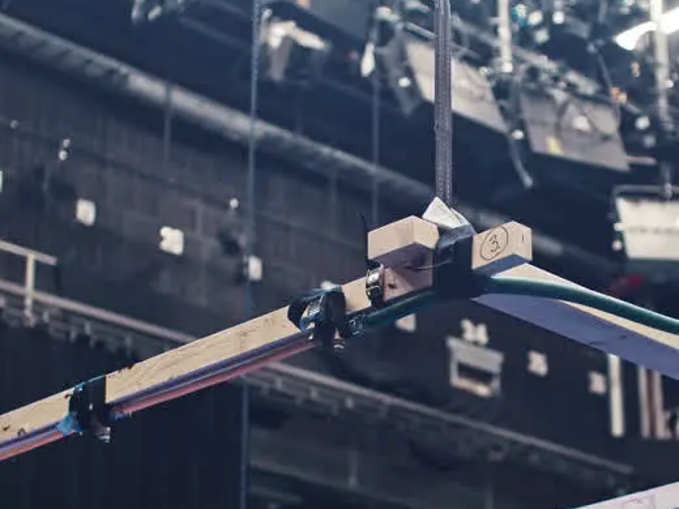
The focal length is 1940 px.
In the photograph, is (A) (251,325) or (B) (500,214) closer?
(A) (251,325)

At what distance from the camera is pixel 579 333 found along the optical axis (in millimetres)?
3084

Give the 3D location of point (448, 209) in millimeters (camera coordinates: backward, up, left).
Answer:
(-2999, 70, -169)

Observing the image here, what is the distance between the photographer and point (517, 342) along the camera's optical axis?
417 inches

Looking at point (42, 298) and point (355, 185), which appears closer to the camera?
point (42, 298)

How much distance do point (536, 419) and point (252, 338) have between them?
7.35 metres

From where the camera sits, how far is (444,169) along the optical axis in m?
3.05

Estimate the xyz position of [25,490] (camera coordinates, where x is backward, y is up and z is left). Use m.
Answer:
(-7.91, -0.95, 1.26)

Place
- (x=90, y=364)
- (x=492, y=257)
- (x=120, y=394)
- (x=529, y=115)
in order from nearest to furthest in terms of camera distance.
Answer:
1. (x=492, y=257)
2. (x=120, y=394)
3. (x=90, y=364)
4. (x=529, y=115)

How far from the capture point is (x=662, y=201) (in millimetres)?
10131

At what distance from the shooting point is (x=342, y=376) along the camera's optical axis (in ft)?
30.8

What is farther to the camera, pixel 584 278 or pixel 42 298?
pixel 584 278

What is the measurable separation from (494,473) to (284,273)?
1.50 metres

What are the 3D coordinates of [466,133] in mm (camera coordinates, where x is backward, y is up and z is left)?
(-9657, 603, -635)

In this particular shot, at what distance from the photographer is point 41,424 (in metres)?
3.78

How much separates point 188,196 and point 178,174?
0.12 metres

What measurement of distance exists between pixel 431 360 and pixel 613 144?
4.85 ft

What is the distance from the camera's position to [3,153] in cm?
880

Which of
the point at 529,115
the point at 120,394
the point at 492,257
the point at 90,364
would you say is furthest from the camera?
the point at 529,115

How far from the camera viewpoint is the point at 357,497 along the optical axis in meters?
9.34

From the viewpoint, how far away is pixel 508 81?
378 inches

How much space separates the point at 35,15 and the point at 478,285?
6549mm

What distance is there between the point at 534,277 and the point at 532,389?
768cm
